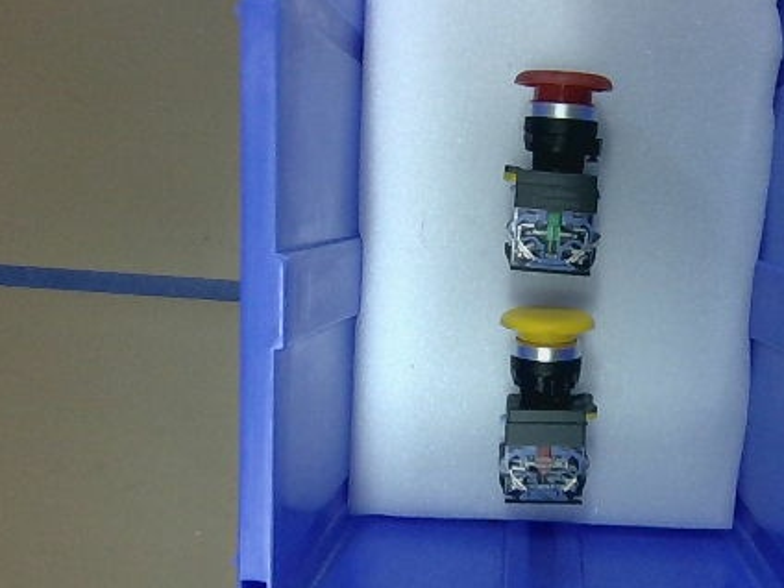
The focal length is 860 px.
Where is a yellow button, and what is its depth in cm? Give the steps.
Position in the image: (540, 326)
Edge pixels: (505, 327), (592, 327)
Span in pixels = 592 - 505 = 87 px
True span ≈ 3.6 cm
Depth = focal length * true span / span in pixels = 860 * 3.6 / 87 = 35.6 cm
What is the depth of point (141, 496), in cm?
41.7
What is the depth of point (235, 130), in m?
0.390
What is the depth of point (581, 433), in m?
0.352
